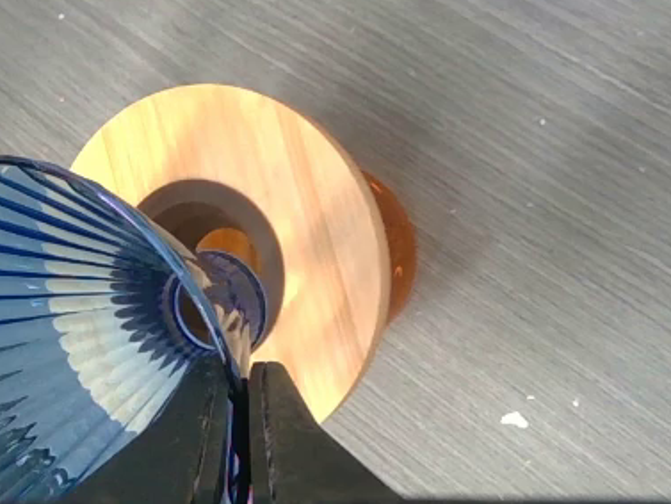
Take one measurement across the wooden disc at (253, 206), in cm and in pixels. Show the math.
True size: about 10.4 cm
Opposite edges: (148, 97), (378, 336)
Size in pixels = sqrt((378 - 148)^2 + (336 - 97)^2) = 332 px
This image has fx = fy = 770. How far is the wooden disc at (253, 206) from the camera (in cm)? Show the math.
Depth = focal length * true size / size in pixels = 770 * 10.4 / 332 = 24.1 cm
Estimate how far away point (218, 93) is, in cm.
23.6
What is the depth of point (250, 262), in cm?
23.5
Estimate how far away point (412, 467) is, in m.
0.366
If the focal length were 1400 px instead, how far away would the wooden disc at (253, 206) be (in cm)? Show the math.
Depth = focal length * true size / size in pixels = 1400 * 10.4 / 332 = 43.9 cm
